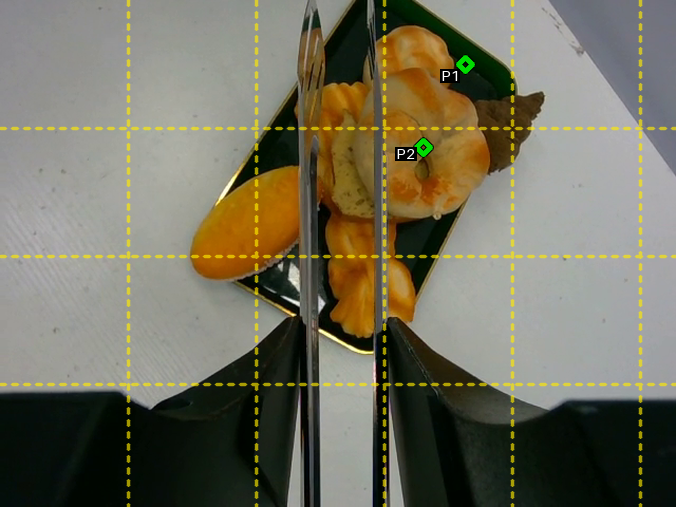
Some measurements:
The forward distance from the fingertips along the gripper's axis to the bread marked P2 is 169mm.
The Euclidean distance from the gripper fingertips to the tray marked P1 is 364mm.
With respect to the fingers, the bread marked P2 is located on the right.
